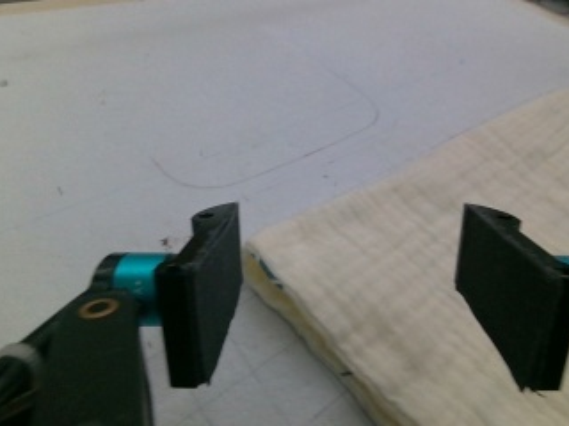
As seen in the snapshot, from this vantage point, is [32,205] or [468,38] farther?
[468,38]

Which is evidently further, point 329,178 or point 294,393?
point 329,178

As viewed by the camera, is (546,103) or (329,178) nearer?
(329,178)

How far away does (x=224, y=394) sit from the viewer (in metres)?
0.123

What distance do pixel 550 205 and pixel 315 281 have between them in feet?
0.470

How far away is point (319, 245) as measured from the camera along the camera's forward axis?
0.164 metres

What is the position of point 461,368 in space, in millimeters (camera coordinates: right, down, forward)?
(63, 56, 133)

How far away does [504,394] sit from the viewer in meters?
0.128

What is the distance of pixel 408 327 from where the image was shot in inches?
5.63

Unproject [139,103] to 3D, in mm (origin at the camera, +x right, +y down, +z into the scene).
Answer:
(-82, -63, 226)

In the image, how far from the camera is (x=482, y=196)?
0.648 ft

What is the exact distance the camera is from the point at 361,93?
26.0cm

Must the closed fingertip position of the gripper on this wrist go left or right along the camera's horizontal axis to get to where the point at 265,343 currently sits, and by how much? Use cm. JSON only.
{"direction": "left", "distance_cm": 2.5}

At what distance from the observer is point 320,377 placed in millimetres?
128

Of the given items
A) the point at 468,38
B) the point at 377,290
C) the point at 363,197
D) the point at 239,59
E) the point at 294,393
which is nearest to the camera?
the point at 294,393

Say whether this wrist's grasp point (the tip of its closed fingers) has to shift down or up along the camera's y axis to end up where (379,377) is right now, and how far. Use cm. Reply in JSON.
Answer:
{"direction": "down", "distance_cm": 5.0}

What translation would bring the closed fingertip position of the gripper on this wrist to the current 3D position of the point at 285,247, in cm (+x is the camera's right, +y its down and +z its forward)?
(-1.8, 0.8, 4.8)

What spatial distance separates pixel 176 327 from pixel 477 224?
0.072 metres

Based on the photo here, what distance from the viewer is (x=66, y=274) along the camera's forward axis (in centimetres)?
14.7

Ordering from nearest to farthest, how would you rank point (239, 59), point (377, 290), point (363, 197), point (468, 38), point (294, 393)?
point (294, 393)
point (377, 290)
point (363, 197)
point (239, 59)
point (468, 38)

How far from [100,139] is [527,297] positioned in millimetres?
199

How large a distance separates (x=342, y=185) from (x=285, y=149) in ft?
0.125

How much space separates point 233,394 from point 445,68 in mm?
291

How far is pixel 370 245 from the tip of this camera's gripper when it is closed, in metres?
0.060

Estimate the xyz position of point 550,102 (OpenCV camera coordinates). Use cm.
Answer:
(20.3, -8.5, 27.8)

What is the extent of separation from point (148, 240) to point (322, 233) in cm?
7.3

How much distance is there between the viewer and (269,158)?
0.666ft
